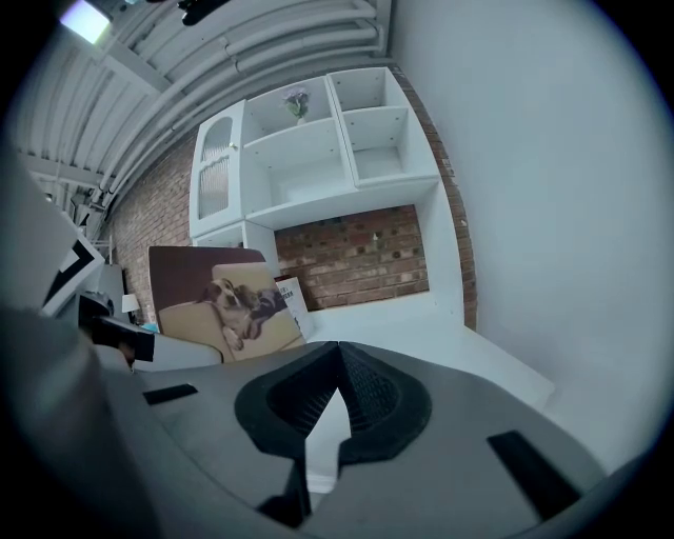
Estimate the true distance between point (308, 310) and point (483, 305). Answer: I get 961 mm.
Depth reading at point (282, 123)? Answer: Point (282, 123) sits about 692 mm away.
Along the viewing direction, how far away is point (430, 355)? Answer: Its depth is about 367 mm.
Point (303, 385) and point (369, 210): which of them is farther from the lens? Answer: It would be point (369, 210).
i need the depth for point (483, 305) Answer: Maybe 670 mm.
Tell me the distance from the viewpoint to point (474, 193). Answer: About 610 mm.
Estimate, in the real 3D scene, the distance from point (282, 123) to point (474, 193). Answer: approx 1080 mm
